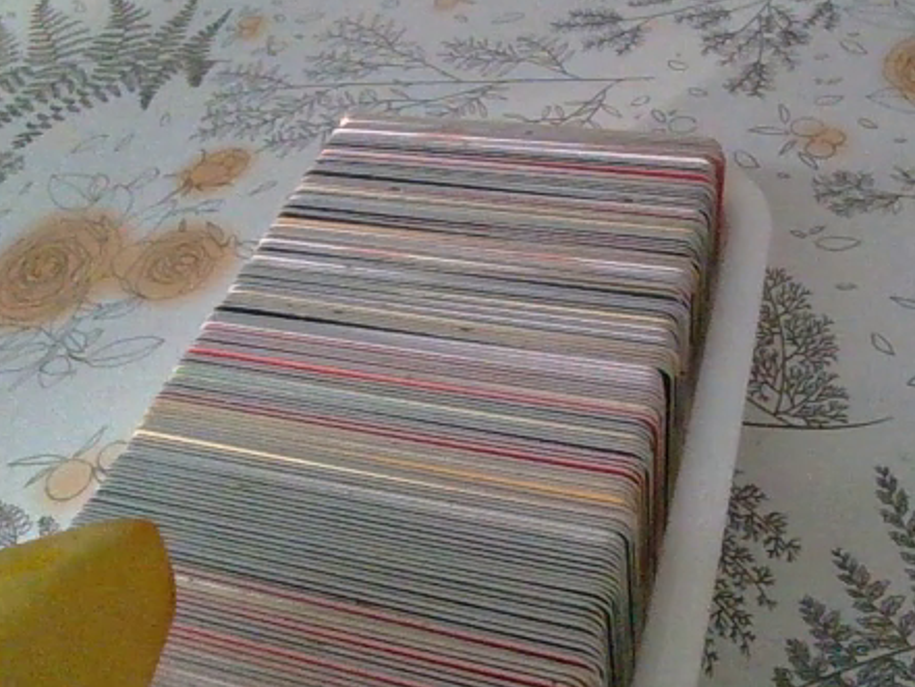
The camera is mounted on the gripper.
How far left or right of the fingertips is the credit cards near (x=455, y=416)? Roughly is fine. Tell me briefly.
From here, 0.02 metres left.
Need depth of the white tray near (x=714, y=436) from the camera. Roughly is fine. Answer in a sentence.
That's 0.14 metres.
Along the gripper's pointing direction, how far is the fingertip plane from the credit cards near (x=455, y=416)? Roughly is fine. Tell me briefly.
Roughly 0.04 metres ahead of the tips.
Please say if the white tray near (x=714, y=436) is on the left or right of the tool. Answer in a sentence.
Pretty sure it's right.
